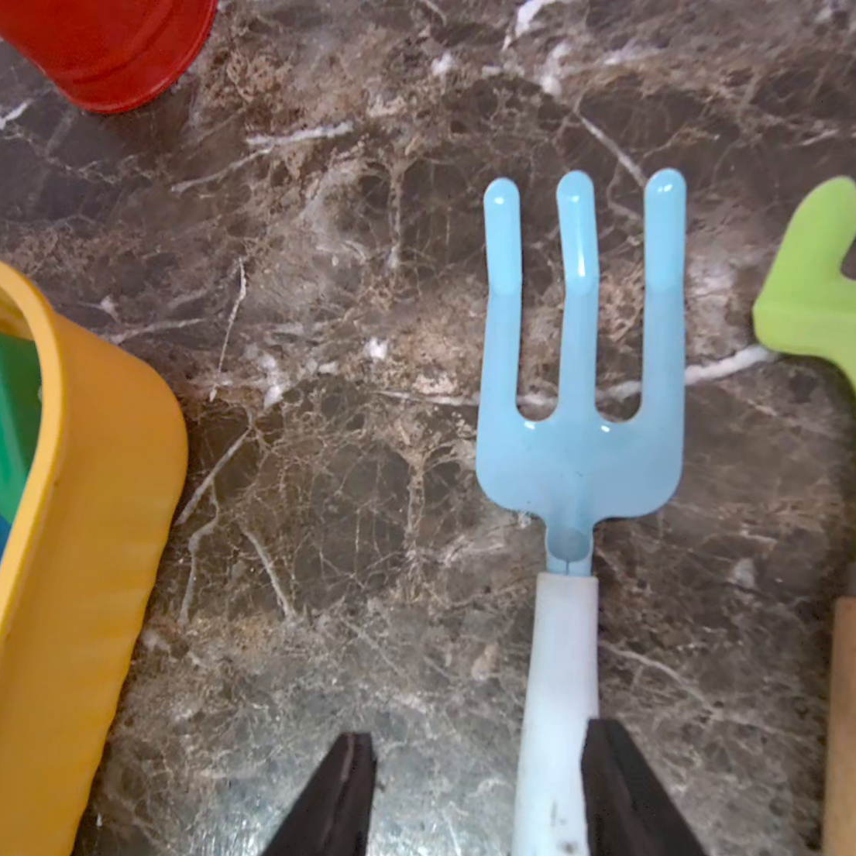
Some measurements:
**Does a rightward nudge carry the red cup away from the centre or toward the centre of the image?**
Toward the centre

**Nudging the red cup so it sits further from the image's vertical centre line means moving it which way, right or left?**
Left

